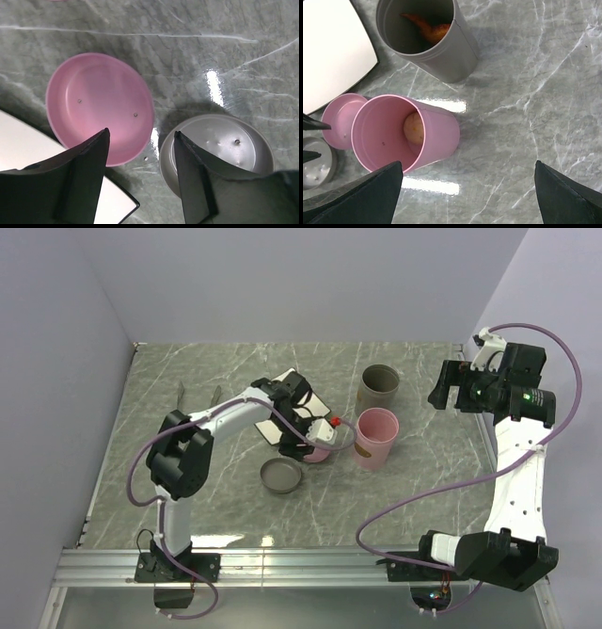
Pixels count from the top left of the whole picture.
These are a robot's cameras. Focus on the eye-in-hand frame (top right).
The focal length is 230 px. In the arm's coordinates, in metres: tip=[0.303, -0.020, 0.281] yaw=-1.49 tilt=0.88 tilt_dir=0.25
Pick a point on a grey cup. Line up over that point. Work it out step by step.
Grey cup: at (426, 39)
Spot straight below the gripper: (504, 146)
Gap right in the image ≈ -0.128 m
Gap up in the image ≈ 0.183 m
Image right, in the arm's axes = (cos(yaw), sin(yaw)) = (cos(-1.49), sin(-1.49)) = (0.081, -0.997)
Image up, in the arm's axes = (-sin(yaw), cos(yaw)) = (0.997, 0.081)
Move = gap right × image right + gap up × image up = -0.128 × (0.081, -0.997) + 0.183 × (0.997, 0.081) = (0.172, 0.142) m
New position = tip + move = (0.303, -0.020) + (0.172, 0.142) = (0.475, 0.122) m
Distance to move = √(0.172² + 0.142²) = 0.223 m
Lined up before moving (within 0.02 m)? 0.223 ≥ 0.02, so no
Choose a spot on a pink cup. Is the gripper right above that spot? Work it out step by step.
Pink cup: at (400, 136)
Spot straight below the gripper: (504, 146)
Gap right in the image ≈ -0.181 m
Gap up in the image ≈ 0.018 m
Image right, in the arm's axes = (cos(yaw), sin(yaw)) = (cos(-1.49), sin(-1.49)) = (0.081, -0.997)
Image up, in the arm's axes = (-sin(yaw), cos(yaw)) = (0.997, 0.081)
Move = gap right × image right + gap up × image up = -0.181 × (0.081, -0.997) + 0.018 × (0.997, 0.081) = (0.003, 0.182) m
New position = tip + move = (0.303, -0.020) + (0.003, 0.182) = (0.306, 0.162) m
Distance to move = √(0.003² + 0.182²) = 0.182 m
Lined up (within 0.02 m)? 0.182 ≥ 0.02, so no
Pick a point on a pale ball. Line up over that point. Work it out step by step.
Pale ball: at (414, 128)
Spot straight below the gripper: (504, 146)
Gap right in the image ≈ -0.156 m
Gap up in the image ≈ 0.032 m
Image right, in the arm's axes = (cos(yaw), sin(yaw)) = (cos(-1.49), sin(-1.49)) = (0.081, -0.997)
Image up, in the arm's axes = (-sin(yaw), cos(yaw)) = (0.997, 0.081)
Move = gap right × image right + gap up × image up = -0.156 × (0.081, -0.997) + 0.032 × (0.997, 0.081) = (0.019, 0.158) m
New position = tip + move = (0.303, -0.020) + (0.019, 0.158) = (0.322, 0.138) m
Distance to move = √(0.019² + 0.158²) = 0.159 m
Lined up before moving (within 0.02 m)? 0.159 ≥ 0.02, so no
